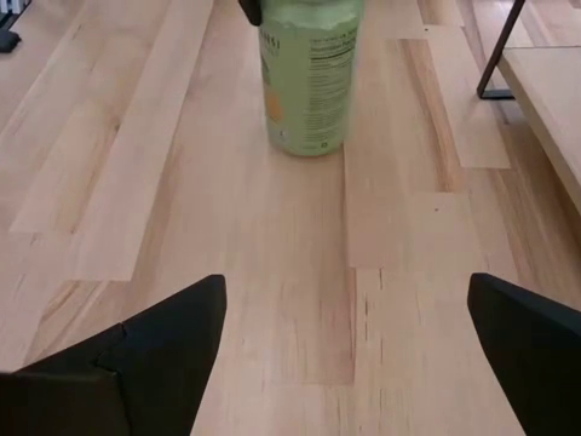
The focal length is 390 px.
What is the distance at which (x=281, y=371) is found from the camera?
0.721ft

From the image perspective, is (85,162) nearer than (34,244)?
No

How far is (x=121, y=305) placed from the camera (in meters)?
0.244

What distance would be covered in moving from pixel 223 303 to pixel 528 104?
0.923 ft

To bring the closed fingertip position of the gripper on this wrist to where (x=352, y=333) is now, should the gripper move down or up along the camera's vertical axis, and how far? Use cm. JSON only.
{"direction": "down", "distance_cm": 4.9}

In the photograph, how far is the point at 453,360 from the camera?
22.0cm

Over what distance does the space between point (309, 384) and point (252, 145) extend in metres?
0.185

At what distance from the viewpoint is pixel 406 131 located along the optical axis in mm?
324

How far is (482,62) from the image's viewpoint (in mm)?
377

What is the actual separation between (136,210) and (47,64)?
0.668 feet

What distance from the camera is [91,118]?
33.7 cm

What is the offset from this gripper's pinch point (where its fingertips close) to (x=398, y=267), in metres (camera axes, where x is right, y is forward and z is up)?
(0.053, 0.146, -0.013)

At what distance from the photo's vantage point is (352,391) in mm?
212

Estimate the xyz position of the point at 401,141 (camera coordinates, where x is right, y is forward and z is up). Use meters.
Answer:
(0.091, 0.318, 0.063)

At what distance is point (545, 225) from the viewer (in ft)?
0.883

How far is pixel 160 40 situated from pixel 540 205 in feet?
1.230

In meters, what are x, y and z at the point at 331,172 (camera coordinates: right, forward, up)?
(0.031, 0.301, 0.035)

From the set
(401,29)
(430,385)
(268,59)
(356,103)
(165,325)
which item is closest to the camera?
(165,325)

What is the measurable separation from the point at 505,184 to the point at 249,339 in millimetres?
220

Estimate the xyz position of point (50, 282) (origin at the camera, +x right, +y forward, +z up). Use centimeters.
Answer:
(-14.9, 25.4, -4.0)

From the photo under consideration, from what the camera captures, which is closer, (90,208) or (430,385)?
(430,385)

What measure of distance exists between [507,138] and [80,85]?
0.375 meters

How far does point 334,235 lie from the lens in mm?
269

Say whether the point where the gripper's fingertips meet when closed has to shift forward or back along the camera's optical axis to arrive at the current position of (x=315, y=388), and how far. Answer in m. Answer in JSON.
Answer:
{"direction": "forward", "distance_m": 0.106}

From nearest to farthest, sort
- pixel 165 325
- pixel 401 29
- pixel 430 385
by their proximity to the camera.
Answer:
pixel 165 325, pixel 430 385, pixel 401 29

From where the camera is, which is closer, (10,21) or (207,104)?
(207,104)

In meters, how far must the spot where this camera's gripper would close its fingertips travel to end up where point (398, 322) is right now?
0.141
